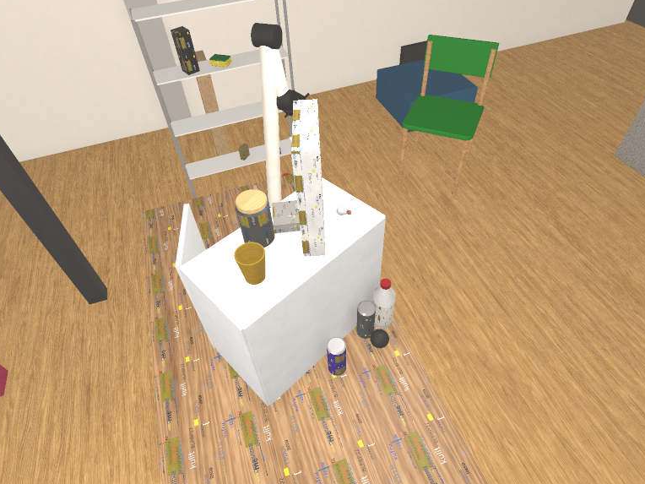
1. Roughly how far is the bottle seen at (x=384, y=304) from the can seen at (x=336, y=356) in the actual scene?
0.7 feet.
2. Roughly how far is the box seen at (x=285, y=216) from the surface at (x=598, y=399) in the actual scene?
5.8 feet.
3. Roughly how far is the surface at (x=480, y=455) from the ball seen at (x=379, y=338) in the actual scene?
3.1 feet.
